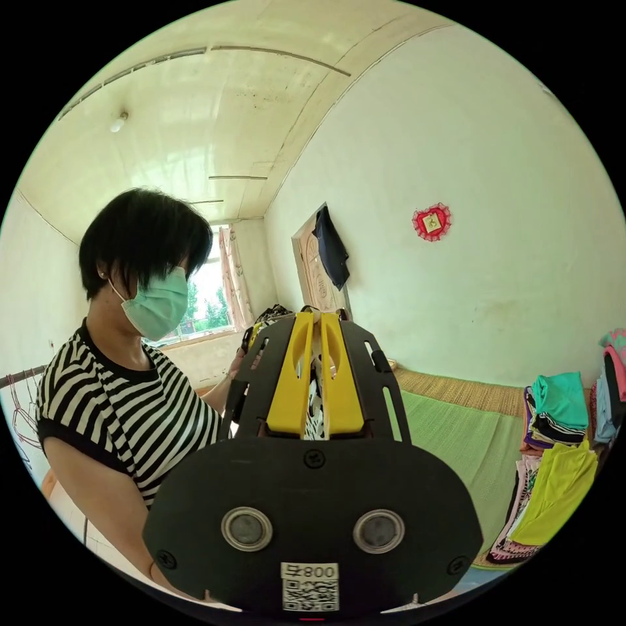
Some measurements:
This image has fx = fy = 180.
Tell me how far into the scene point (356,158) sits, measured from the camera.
It's 145.9 cm away.

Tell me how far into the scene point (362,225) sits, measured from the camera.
It's 171.8 cm away.

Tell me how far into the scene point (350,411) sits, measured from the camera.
It's 6.3 cm away.

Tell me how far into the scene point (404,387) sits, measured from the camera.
It's 136.9 cm away.

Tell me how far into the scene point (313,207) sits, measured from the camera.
It's 234.9 cm away.

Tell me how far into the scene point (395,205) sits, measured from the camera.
It's 132.3 cm away.

